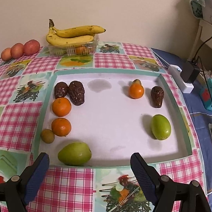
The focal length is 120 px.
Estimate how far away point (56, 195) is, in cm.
16.7
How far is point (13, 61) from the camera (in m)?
0.424
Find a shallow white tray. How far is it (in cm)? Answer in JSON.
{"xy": [175, 112], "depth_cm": 22.2}
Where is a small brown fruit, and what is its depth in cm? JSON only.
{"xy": [47, 136], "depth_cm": 20.2}
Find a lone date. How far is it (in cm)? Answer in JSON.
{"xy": [156, 99], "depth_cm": 23.5}
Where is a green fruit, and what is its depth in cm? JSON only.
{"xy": [74, 153], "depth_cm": 17.0}
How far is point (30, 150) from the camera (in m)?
0.212
